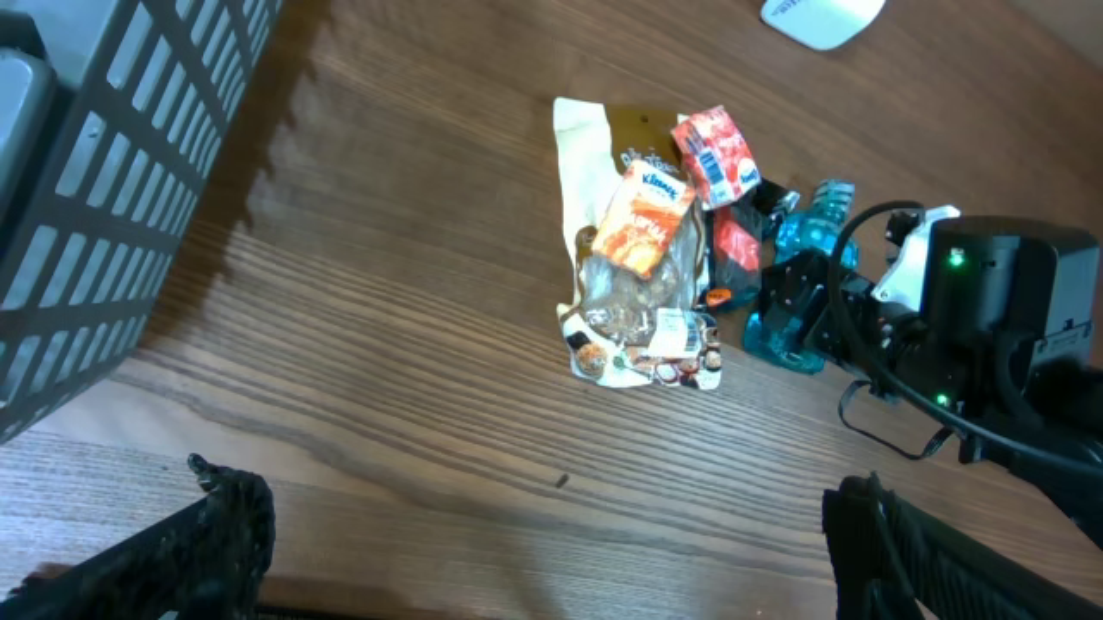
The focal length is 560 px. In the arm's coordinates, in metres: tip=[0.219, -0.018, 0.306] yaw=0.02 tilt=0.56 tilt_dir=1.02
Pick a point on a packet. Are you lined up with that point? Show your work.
Packet: at (721, 166)
Where the gripper would land: (406, 359)
Offset right in the image ≈ 0.230 m
Offset up in the image ≈ 0.149 m
Image right, in the arm's axes = (cos(yaw), sin(yaw)) = (cos(0.02), sin(0.02)) = (1.000, 0.020)
Image up, in the arm's axes = (-sin(yaw), cos(yaw)) = (-0.020, 1.000)
Move = offset right × image right + offset up × image up = 0.230 × (1.000, 0.020) + 0.149 × (-0.020, 1.000) = (0.227, 0.154) m
Target = tip + move = (0.219, -0.018) + (0.227, 0.154) = (0.446, 0.136) m
Length of the move = √(0.227² + 0.154²) = 0.274 m
Lined up (within 0.02 m)? 0.274 ≥ 0.02, so no
